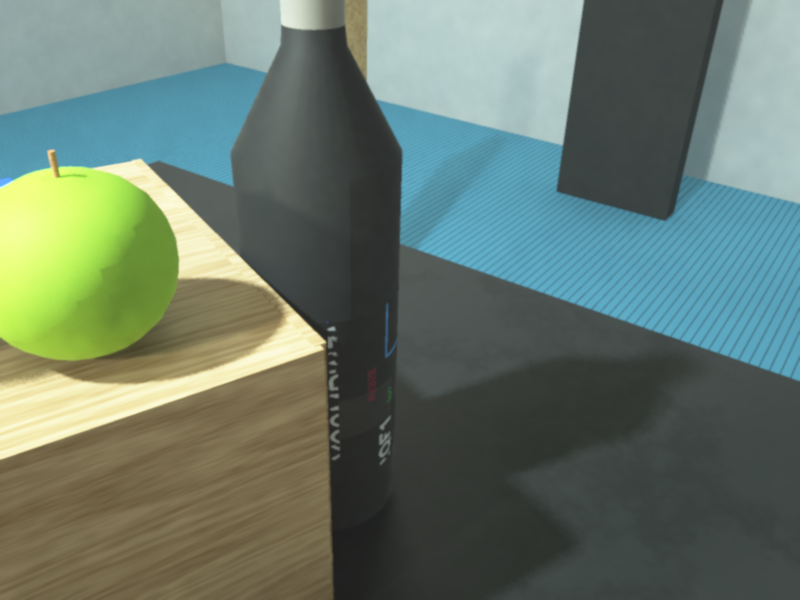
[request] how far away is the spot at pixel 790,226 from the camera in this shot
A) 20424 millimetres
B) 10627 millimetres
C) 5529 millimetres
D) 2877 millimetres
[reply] D
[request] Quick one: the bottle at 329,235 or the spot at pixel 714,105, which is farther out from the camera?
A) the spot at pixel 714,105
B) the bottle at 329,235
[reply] A
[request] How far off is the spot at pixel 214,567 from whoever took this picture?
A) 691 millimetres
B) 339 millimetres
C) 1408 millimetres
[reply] B
